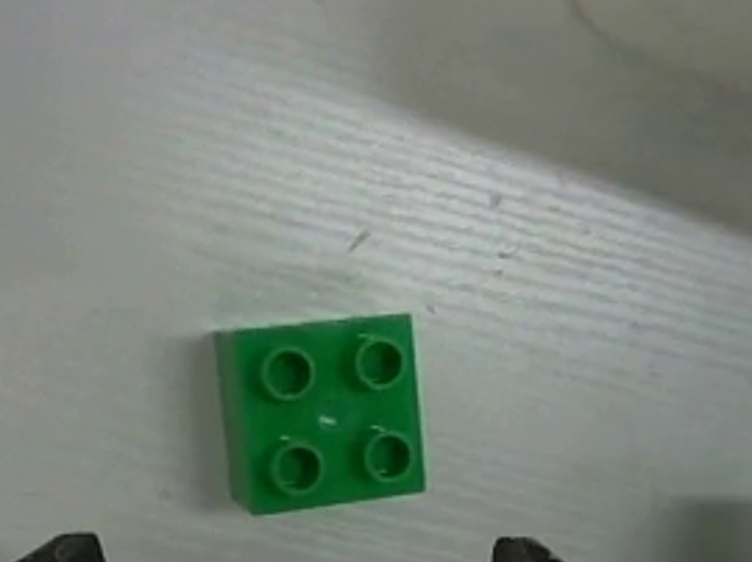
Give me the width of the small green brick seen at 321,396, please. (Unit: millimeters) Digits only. 33
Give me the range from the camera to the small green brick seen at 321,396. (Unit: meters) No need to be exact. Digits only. 0.18
